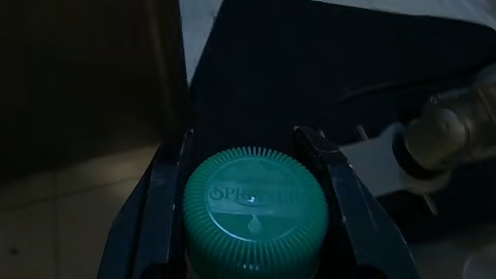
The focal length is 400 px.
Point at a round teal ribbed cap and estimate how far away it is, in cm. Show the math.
Location: (255, 206)
Opposite edges: (186, 226), (326, 226)
Apparent span = 326 − 186 = 140 px
True span ≈ 2.6 cm
Depth = focal length × true span ÷ apparent span = 400 × 2.6 ÷ 140 = 7.4 cm
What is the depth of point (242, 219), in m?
0.07
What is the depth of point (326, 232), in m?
0.07
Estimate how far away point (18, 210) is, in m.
0.95
